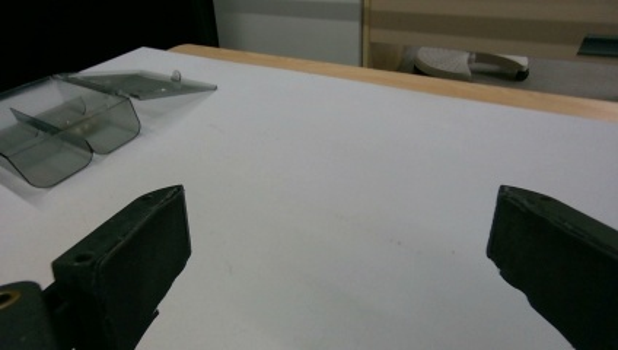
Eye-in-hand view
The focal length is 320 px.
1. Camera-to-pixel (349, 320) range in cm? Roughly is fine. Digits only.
18
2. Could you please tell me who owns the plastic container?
I'm sorry, but I can't tell who owns it from a photo.
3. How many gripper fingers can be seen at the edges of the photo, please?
Two gripper fingers
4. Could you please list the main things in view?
White tabletop, see-through grey plastic container, black gripper fingers
